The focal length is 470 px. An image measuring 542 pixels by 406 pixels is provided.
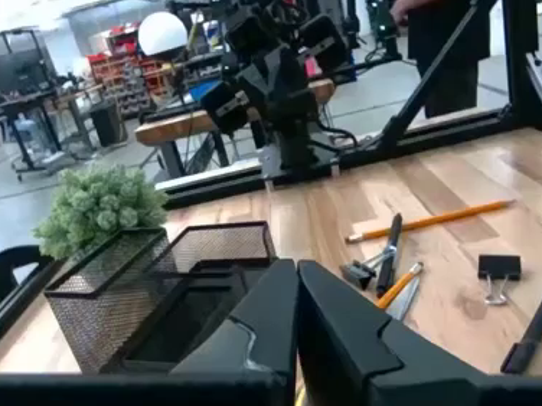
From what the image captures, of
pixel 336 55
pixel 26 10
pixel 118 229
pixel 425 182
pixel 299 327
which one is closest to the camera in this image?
pixel 299 327

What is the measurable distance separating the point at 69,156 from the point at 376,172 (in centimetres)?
526.4

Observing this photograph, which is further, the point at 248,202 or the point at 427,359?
the point at 248,202

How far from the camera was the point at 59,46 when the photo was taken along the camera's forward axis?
4536 millimetres

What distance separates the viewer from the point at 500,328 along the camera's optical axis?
339 millimetres

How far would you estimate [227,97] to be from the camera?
0.75 m

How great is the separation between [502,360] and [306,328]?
0.28 m

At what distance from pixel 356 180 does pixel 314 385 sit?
624mm

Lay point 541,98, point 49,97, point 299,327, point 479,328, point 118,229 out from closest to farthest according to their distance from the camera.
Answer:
point 299,327
point 479,328
point 118,229
point 541,98
point 49,97

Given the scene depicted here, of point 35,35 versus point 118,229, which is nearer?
point 118,229

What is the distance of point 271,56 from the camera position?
689 millimetres

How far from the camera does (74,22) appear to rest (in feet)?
14.64

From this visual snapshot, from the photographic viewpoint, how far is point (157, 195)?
544 mm

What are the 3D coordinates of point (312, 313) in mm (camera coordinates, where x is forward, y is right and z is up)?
(83, 7, -20)

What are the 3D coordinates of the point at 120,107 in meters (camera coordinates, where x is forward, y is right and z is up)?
(4.865, -1.583, 1.006)

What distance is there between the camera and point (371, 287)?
42.7cm

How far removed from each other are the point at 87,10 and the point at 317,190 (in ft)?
14.95

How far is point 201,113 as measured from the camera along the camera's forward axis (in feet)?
5.88

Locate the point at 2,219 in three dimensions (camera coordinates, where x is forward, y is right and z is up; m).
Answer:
(4.353, -2.552, -0.158)

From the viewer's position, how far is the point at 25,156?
16.455ft

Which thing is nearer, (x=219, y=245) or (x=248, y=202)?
(x=219, y=245)

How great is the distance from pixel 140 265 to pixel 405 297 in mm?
225

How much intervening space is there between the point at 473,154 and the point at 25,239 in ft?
12.53
